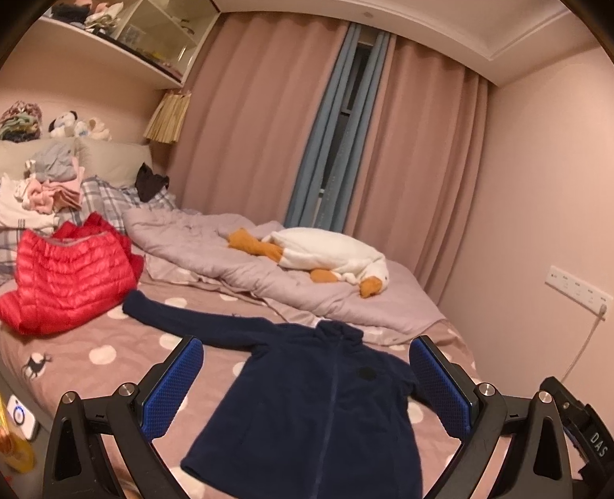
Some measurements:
- Depth of the spot at pixel (186, 437) from the viewer? Give it in metres. Just the number.
= 0.26
- Please tell me the depth of the spot at pixel (225, 362) as seen from the camera. Give it in metres. Just the number.
= 0.47
- Which is more close to camera, the spot at pixel (181, 303) or the spot at pixel (474, 254)?
= spot at pixel (181, 303)
- Is the spot at pixel (207, 79) more distant from the camera than 0.58 meters? Answer yes or no.
= Yes
